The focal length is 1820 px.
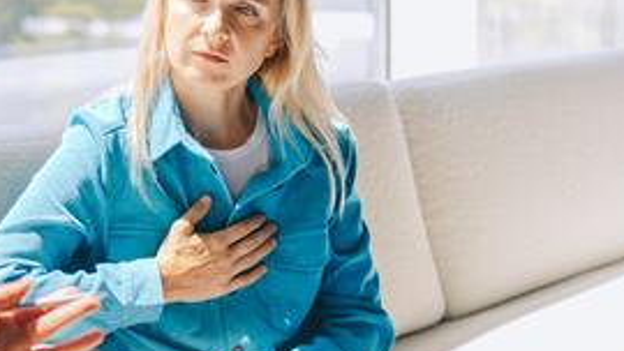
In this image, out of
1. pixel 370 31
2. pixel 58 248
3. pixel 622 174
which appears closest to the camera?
pixel 58 248

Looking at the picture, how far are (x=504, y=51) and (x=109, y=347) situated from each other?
288cm

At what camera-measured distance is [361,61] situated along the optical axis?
15.5ft

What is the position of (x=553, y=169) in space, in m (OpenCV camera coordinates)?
(0.46, -0.01, 3.48)

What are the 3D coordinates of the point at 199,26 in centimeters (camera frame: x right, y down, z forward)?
(-14, -19, 229)

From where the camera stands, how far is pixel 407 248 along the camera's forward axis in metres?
3.02

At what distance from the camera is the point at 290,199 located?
2.36 metres

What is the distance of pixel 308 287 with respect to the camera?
237 cm

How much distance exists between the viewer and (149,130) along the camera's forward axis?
7.52ft

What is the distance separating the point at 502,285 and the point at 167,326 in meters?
1.14

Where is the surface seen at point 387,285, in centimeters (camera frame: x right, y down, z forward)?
(12, 18, 295)

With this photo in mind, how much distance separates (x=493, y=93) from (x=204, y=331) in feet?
4.07

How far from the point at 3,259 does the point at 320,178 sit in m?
0.47

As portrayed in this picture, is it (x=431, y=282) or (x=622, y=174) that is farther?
(x=622, y=174)

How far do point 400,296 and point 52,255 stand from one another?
94 cm

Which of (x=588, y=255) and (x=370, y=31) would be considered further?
(x=370, y=31)

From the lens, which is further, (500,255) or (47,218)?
(500,255)

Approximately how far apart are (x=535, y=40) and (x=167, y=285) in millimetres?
3050

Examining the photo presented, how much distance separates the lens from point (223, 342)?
7.58 ft

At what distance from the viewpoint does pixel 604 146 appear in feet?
12.0

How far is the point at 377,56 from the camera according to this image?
187 inches

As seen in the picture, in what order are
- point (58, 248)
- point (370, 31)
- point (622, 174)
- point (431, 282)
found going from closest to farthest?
point (58, 248) < point (431, 282) < point (622, 174) < point (370, 31)

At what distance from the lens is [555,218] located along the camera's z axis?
3.45 metres
